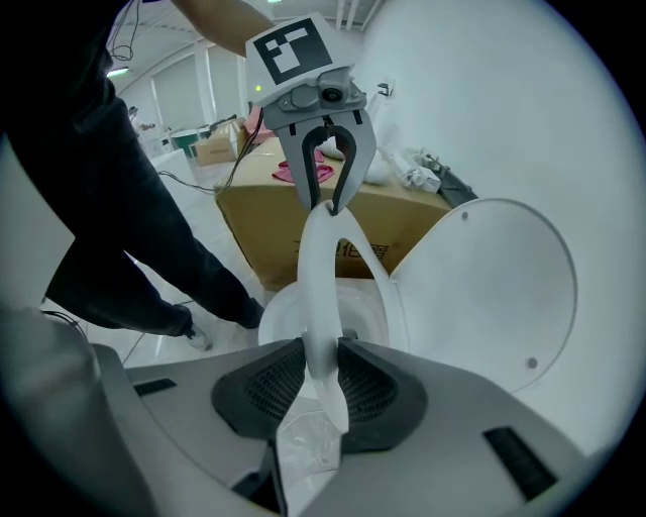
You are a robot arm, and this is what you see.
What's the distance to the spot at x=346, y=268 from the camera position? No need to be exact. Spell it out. six hundred forty millimetres
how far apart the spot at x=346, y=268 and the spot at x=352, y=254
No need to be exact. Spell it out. eighty-seven millimetres
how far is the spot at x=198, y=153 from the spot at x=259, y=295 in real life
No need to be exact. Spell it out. three thousand ten millimetres
